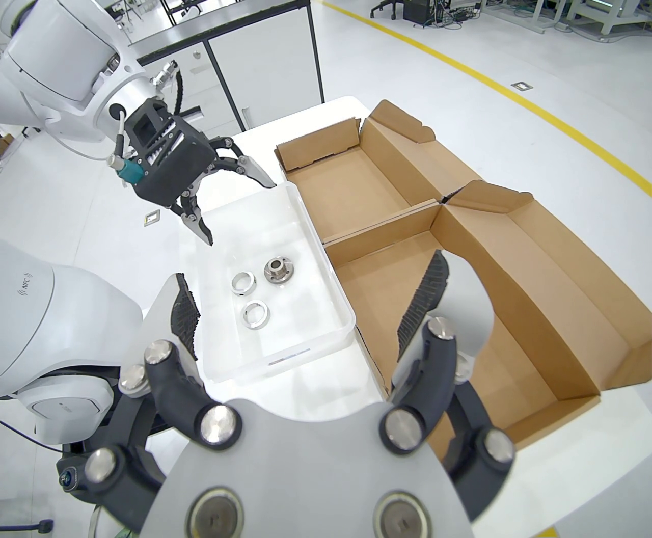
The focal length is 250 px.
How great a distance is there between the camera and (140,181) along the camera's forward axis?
0.622 feet

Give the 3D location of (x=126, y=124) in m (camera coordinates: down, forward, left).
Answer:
(-0.129, 0.226, 0.179)

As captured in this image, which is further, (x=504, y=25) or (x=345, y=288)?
(x=504, y=25)

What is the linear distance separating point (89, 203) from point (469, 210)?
263.3cm

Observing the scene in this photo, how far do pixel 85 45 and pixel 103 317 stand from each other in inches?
15.68

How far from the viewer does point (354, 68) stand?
7.981 feet

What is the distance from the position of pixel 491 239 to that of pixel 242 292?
16.73 inches

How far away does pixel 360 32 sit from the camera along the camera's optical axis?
2.934 m

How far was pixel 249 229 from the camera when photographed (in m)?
0.512

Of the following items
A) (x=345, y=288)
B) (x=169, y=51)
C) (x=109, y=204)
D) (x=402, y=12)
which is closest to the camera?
(x=345, y=288)

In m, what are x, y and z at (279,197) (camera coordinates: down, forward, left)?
(-0.120, 0.476, 0.070)

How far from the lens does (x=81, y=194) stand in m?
2.055

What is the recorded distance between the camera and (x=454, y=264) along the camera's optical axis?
0.091 m

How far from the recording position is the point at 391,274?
0.419m

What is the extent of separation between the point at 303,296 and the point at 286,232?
6.00 inches

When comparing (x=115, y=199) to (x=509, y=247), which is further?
(x=115, y=199)

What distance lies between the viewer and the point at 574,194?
3.905 feet

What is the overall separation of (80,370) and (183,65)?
0.941 m

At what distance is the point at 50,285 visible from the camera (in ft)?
1.210

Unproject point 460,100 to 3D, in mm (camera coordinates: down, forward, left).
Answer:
(-1238, 1810, -1134)

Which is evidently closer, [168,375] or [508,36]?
[168,375]

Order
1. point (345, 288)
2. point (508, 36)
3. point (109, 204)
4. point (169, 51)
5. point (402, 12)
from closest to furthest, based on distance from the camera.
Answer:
1. point (345, 288)
2. point (169, 51)
3. point (109, 204)
4. point (508, 36)
5. point (402, 12)

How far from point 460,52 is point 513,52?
1.573 ft
